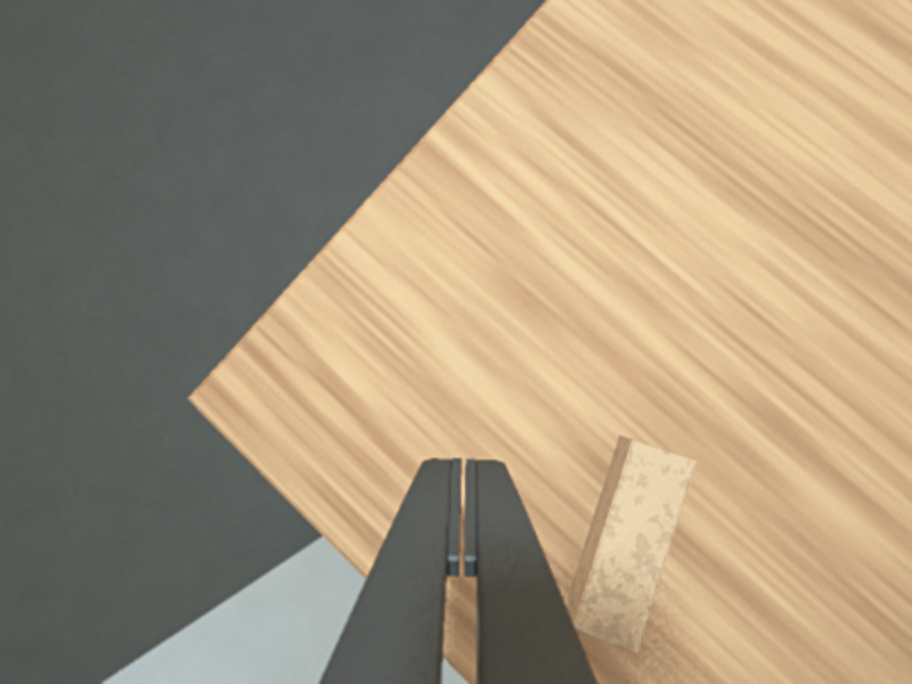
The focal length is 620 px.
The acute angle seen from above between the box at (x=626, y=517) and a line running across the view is 71°.
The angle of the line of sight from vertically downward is 9°.
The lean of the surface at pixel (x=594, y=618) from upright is 90°.
